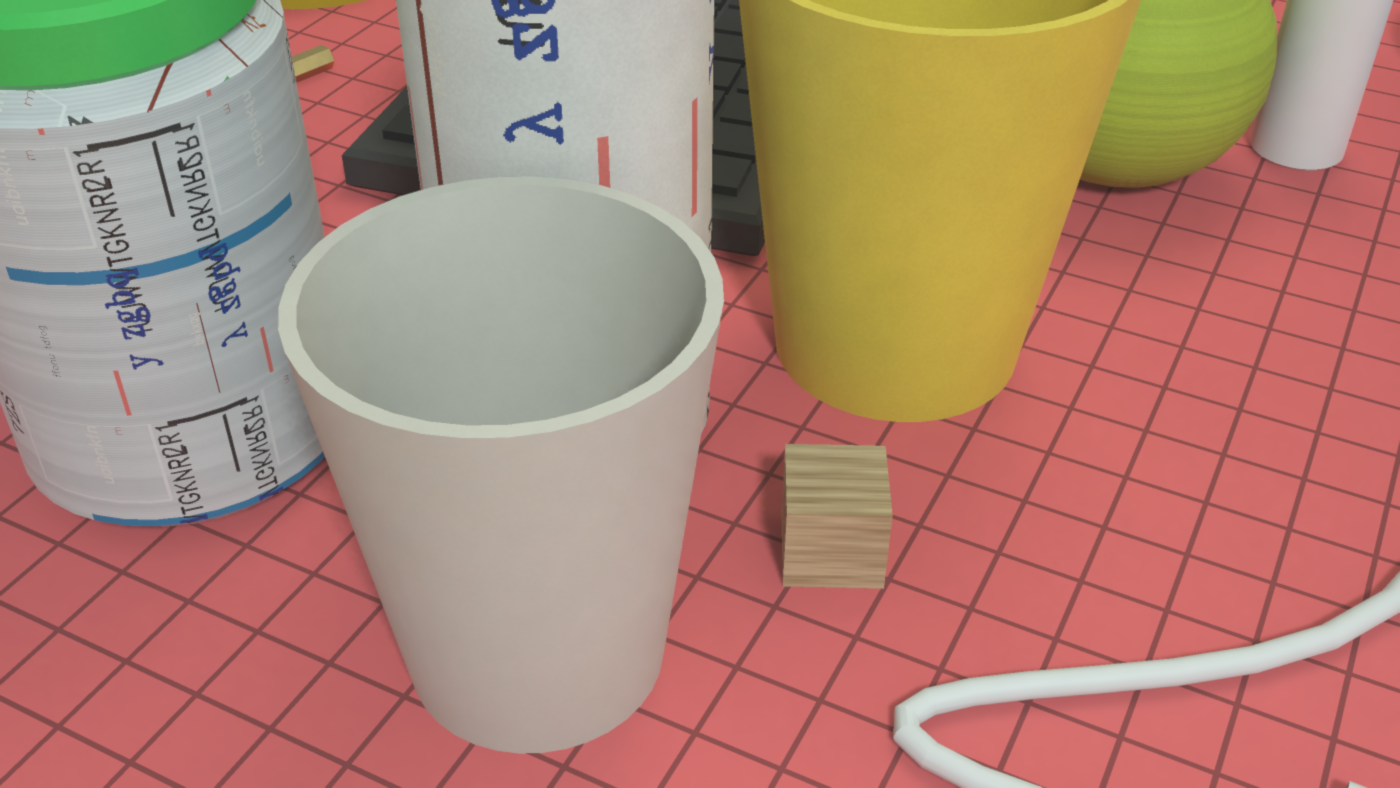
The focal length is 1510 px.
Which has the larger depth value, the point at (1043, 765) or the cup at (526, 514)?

point at (1043, 765)

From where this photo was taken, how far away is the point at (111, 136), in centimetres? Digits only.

28.0

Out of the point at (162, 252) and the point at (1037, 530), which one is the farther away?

point at (1037, 530)

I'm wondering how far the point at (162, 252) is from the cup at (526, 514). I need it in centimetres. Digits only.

10.5

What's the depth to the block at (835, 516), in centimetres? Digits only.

32.1

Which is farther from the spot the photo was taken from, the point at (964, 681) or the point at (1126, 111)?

point at (1126, 111)

